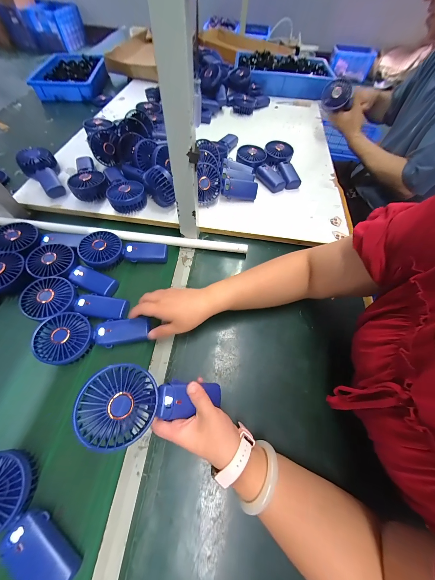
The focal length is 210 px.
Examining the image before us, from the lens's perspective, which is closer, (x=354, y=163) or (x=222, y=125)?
(x=222, y=125)

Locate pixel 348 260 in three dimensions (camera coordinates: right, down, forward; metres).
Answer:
(0.193, -0.044, 0.313)

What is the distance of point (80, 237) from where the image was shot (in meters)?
0.48

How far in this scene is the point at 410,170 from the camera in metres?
0.60

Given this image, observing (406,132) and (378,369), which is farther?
(406,132)

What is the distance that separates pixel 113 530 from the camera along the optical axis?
0.888 feet

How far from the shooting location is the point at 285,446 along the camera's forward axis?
31.6cm

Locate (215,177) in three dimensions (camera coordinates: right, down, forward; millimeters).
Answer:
(-6, -283, 533)

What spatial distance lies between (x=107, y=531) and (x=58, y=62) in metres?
1.54

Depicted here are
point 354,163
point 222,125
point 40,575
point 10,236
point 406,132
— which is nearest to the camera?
point 40,575

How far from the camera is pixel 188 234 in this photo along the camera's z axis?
481mm

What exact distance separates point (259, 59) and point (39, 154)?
947 millimetres

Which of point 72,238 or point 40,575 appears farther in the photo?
point 72,238

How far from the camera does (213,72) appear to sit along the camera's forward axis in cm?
76.6

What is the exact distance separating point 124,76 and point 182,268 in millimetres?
1069

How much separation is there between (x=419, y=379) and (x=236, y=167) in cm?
55.5

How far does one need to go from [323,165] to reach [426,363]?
2.247ft

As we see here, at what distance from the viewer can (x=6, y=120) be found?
74.0 cm

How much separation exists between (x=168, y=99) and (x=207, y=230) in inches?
10.52

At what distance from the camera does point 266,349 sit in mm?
395

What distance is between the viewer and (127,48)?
917 millimetres

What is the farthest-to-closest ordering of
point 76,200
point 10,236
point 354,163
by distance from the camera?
1. point 354,163
2. point 76,200
3. point 10,236

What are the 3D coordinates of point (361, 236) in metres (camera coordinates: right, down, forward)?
(0.189, -0.070, 0.280)
